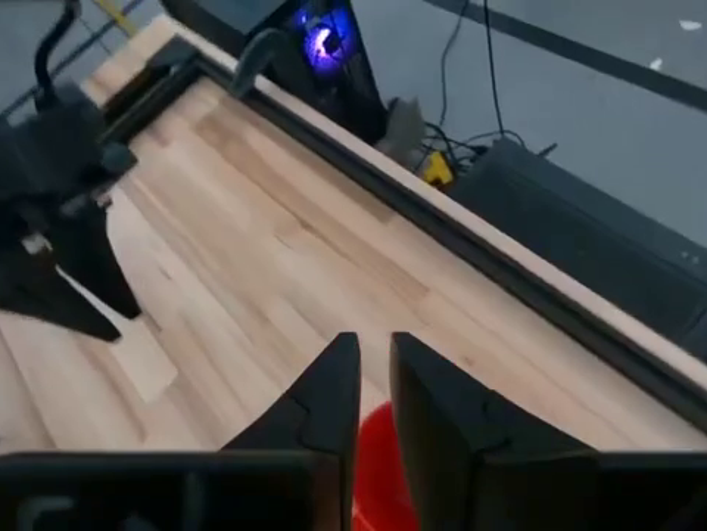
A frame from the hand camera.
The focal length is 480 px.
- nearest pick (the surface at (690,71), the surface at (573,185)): surface at (573,185)
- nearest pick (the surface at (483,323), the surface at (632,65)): surface at (483,323)
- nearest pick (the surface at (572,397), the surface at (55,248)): surface at (55,248)
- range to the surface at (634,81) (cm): 151.6
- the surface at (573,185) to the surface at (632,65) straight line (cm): 99.4
